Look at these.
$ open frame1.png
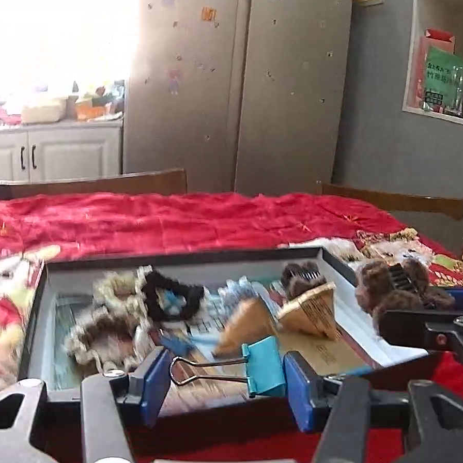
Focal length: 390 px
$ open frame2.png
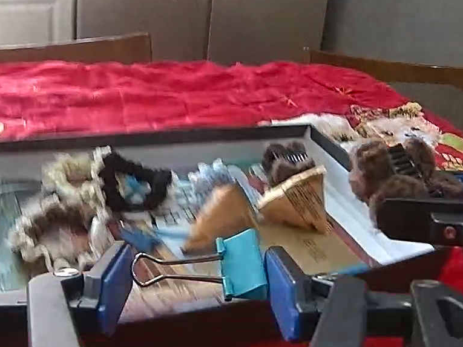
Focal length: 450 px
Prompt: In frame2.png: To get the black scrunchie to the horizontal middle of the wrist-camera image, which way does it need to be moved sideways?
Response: Right

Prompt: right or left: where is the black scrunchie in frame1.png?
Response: Left

